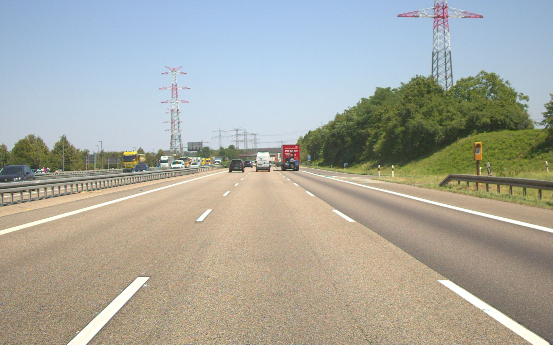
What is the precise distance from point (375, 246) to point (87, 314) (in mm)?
8577

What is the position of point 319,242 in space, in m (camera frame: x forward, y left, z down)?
(18.08, -0.81, 1.34)

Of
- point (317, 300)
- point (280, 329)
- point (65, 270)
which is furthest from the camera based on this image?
point (65, 270)

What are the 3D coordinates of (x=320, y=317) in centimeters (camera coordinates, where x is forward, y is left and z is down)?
(950, -45, 142)

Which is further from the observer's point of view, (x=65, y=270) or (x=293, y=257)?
(x=293, y=257)

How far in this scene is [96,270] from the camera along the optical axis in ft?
44.4

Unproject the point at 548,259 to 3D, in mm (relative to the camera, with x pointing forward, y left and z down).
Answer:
(14937, -4139, 1368)

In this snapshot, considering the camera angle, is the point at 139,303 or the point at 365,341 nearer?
the point at 365,341

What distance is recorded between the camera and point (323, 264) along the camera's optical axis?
14287 millimetres

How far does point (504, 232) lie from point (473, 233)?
624 mm

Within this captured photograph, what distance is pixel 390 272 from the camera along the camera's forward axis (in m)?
13.3

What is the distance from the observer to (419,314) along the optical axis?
9716mm

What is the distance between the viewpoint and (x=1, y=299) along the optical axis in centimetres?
1062

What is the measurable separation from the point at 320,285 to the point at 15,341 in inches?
184

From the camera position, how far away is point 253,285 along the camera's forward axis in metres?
11.9

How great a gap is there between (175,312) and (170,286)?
6.49ft

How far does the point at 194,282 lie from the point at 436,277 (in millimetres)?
3177

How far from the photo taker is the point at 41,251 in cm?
1604

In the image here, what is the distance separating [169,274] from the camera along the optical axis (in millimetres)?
12969

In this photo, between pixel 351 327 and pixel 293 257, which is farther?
pixel 293 257

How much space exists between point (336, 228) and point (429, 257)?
6.51 m

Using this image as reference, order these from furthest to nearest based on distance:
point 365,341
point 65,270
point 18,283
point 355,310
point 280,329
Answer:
point 65,270
point 18,283
point 355,310
point 280,329
point 365,341

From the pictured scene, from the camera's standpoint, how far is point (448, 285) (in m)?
12.0
